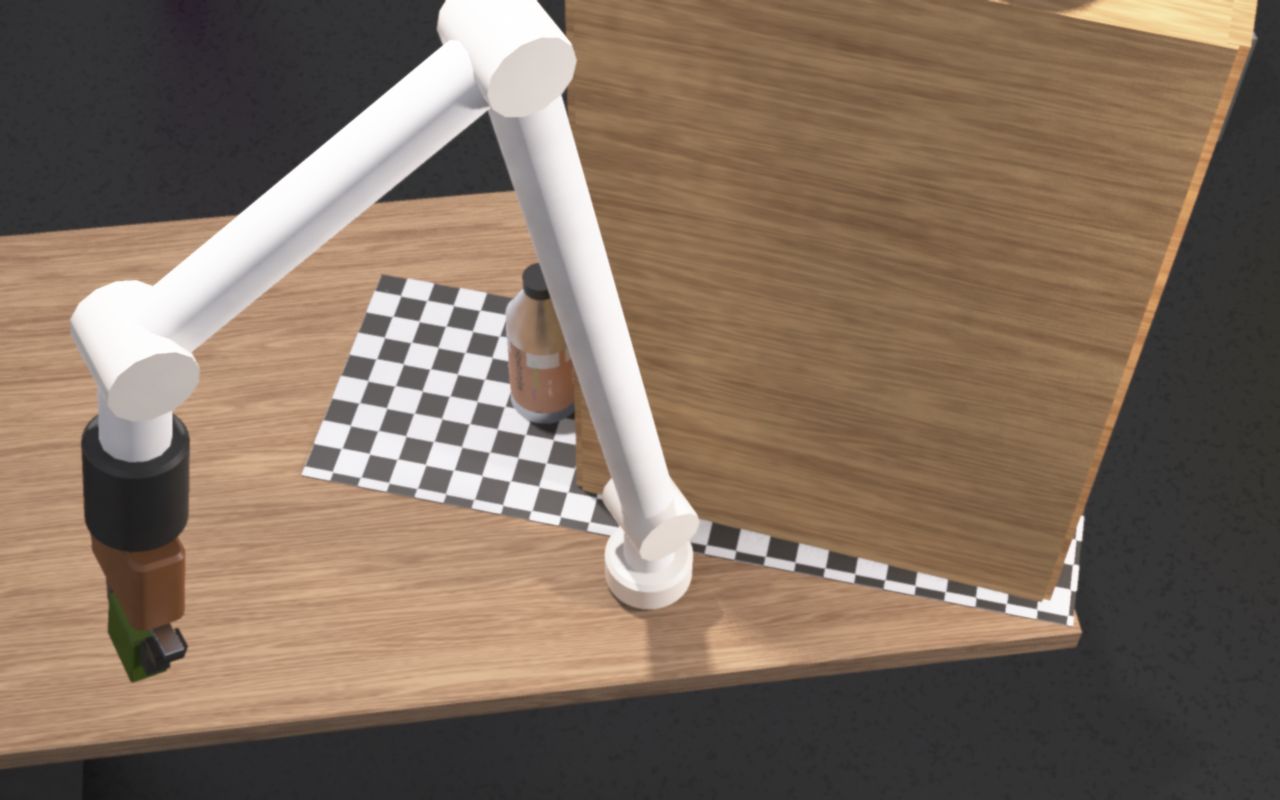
Input: What's the depth of the spot at 337,170 in this frame, in metres? Just the number.
Output: 1.05
Input: between the spot at 818,468 and the spot at 888,680 which is further from camera
Output: spot at 888,680
Input: i need the depth for the bottle at 538,353
Answer in metres. Just the number.
Output: 1.61
Input: What distance is the spot at 259,315 from the camera at, in metres? Just the number.
Output: 1.76
Input: For the log: distance between the spot at 726,229 and the bottle at 538,353, in metres? Just the number.
Output: 0.32
